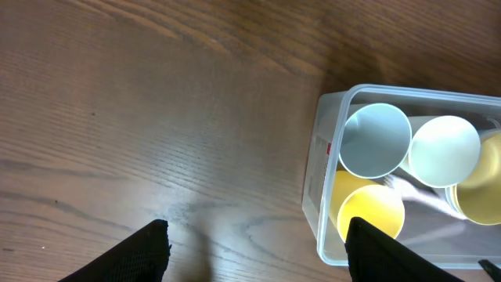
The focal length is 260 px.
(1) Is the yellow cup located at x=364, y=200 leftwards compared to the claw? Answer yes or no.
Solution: no
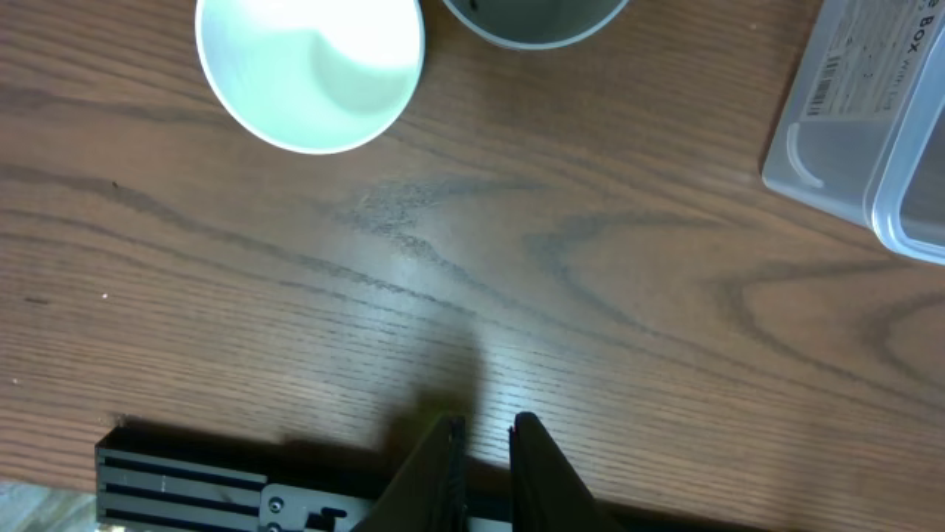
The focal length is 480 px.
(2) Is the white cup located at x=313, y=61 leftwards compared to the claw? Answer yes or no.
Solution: yes
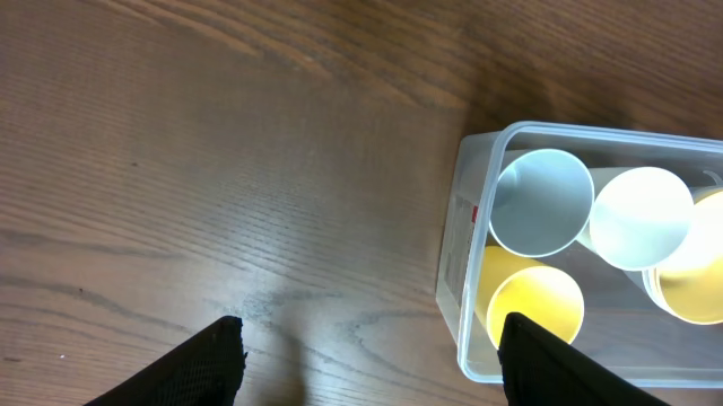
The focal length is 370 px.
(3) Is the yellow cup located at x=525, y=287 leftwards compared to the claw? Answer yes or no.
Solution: no
